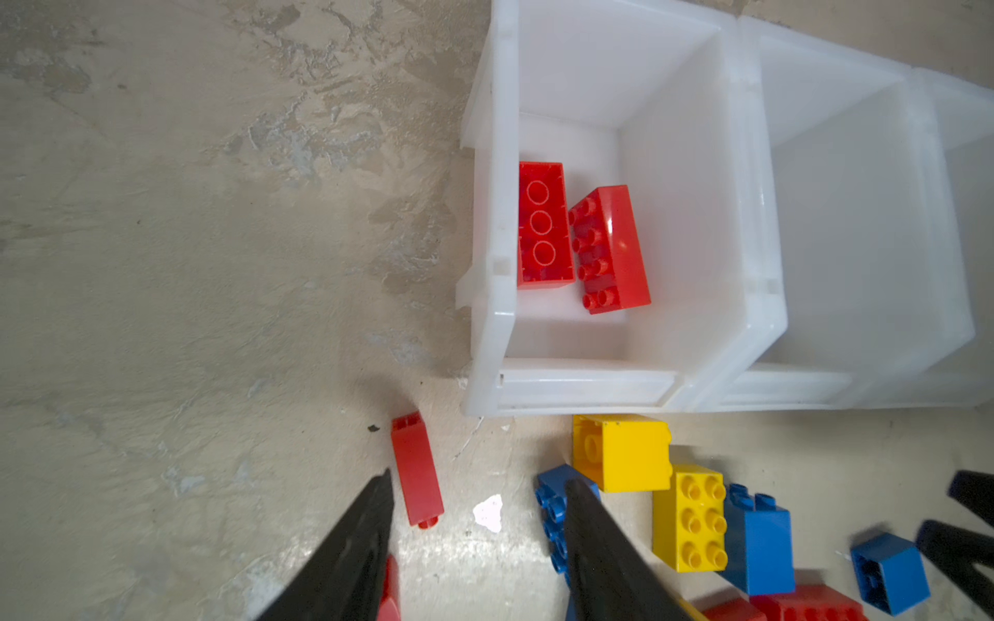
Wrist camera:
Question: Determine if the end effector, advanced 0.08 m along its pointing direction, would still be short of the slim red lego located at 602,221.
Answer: Yes.

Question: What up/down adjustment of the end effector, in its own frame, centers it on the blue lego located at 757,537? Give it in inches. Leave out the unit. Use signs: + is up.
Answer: -4

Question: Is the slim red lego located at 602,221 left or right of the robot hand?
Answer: right

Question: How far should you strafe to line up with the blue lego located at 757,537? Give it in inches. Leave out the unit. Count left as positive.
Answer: -6

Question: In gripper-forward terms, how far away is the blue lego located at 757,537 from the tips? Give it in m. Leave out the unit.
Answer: 0.05

